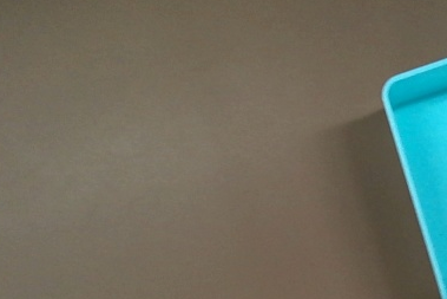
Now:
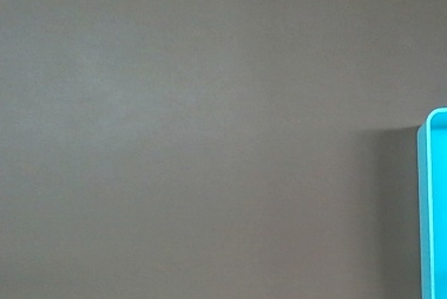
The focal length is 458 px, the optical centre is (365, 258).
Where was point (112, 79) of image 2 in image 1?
[40, 148]
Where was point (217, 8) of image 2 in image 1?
[126, 36]
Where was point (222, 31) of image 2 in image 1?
[138, 60]
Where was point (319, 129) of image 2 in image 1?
[274, 141]
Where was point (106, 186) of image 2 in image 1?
[66, 264]
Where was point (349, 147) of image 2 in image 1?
[314, 152]
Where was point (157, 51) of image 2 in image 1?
[77, 103]
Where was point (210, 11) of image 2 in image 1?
[119, 42]
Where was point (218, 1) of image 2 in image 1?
[125, 28]
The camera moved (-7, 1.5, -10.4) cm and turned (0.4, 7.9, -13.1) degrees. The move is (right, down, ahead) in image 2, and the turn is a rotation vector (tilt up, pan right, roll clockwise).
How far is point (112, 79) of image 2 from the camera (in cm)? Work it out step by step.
Same point in image 1: (40, 148)
Lens distortion: small
Without the rotation = (40, 148) rotated by (-0.4, -7.9, 13.1) degrees = (-26, 53)
Shift in x = -26 - 112 = -138 px
Pixels from centre = -26 - 365 = -391 px
Depth = (focal length · move right - pixels from centre · move ahead) / shift = (458 · (-7) - (-391) · (-10.4)) / (-138) = (-3206 - 4066.4) / (-138) = -7272.4 / (-138) = 52.7 cm
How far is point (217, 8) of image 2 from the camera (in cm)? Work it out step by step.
Same point in image 1: (126, 36)
Lens distortion: small
Without the rotation = (126, 36) rotated by (-0.4, -7.9, 13.1) degrees = (104, -37)
Shift in x = 104 - 217 = -113 px
Pixels from centre = 104 - 365 = -261 px
Depth = (focal length · move right - pixels from centre · move ahead) / shift = (458 · (-7) - (-261) · (-10.4)) / (-113) = (-3206 - 2714.4) / (-113) = -5920.4 / (-113) = 52.4 cm
